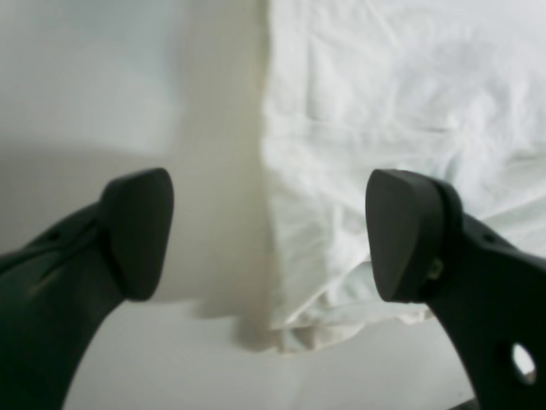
(1) what is distance of the t-shirt at (x=420, y=103) to the camera
Solution: Measured from the camera, the t-shirt at (x=420, y=103) is 17.9 centimeters away.
(2) Is pixel (x=432, y=198) or is pixel (x=126, y=356) the farther one from the camera?
Solution: Of the pair pixel (x=432, y=198) and pixel (x=126, y=356), the one farther out is pixel (x=126, y=356).
(3) Do you think pixel (x=79, y=54) or pixel (x=453, y=76) is closer to the camera?
Solution: The nearer to the camera, of pixel (x=79, y=54) and pixel (x=453, y=76), is pixel (x=79, y=54).
(4) What depth would a depth sensor at the camera report for pixel (x=508, y=79)?
Solution: Seen from the camera, pixel (x=508, y=79) lies at a depth of 20.6 centimeters.
(5) Pixel (x=87, y=66) is how far from the camera?
Solution: By my estimate, pixel (x=87, y=66) is 12.1 centimeters from the camera.
(6) Distance of pixel (x=79, y=54) relative to the t-shirt at (x=420, y=103)?
Solution: The 3D distance between the t-shirt at (x=420, y=103) and pixel (x=79, y=54) comes to 17.1 centimeters.
(7) distance camera pixel (x=162, y=121)
Solution: The camera sees pixel (x=162, y=121) at a depth of 13.4 centimeters.
(8) Give me the direct distance from pixel (x=162, y=121) to pixel (x=453, y=76).
Solution: The vector from pixel (x=162, y=121) to pixel (x=453, y=76) has a length of 17.1 centimeters.
